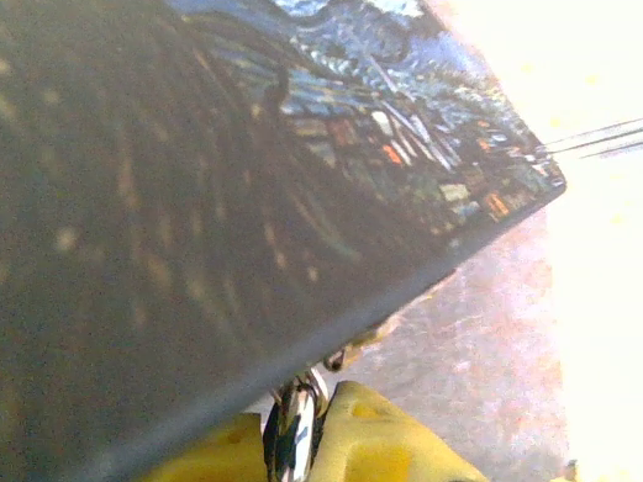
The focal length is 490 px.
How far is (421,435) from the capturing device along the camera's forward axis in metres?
0.08

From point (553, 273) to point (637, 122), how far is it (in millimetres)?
263

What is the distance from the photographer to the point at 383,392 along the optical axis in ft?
0.89

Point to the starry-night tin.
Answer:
[207, 137]

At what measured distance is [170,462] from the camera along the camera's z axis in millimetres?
67

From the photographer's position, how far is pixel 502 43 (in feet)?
2.02

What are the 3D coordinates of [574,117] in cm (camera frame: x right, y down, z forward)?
(37.4, -18.3, 74.5)

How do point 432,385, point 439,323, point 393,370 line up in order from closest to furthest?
point 393,370 → point 432,385 → point 439,323

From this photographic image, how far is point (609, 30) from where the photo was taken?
592 millimetres

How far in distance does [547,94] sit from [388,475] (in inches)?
28.97

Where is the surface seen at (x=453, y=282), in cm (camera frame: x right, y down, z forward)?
(10.1, 3.2, 38.2)

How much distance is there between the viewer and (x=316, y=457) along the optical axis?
69mm

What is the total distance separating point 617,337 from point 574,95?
33.9 centimetres

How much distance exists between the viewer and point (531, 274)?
586 mm

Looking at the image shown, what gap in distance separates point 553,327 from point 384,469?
63.8 centimetres

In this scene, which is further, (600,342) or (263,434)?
(600,342)

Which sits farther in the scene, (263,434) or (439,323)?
(439,323)

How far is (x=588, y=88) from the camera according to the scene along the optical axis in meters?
0.68

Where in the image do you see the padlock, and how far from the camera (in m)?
(294, 430), 0.077 m
